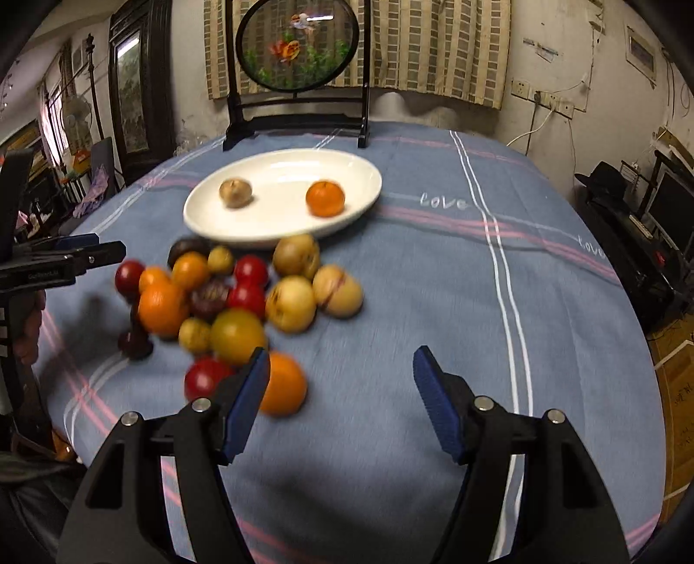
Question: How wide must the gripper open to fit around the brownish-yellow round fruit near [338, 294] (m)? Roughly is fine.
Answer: 0.04 m.

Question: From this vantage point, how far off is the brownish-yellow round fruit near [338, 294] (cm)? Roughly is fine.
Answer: 19 cm.

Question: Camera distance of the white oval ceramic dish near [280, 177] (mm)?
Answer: 383 mm.

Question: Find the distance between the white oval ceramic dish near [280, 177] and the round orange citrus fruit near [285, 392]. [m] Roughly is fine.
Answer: 0.34 m.

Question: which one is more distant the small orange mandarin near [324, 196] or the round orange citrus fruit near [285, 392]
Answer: The small orange mandarin.

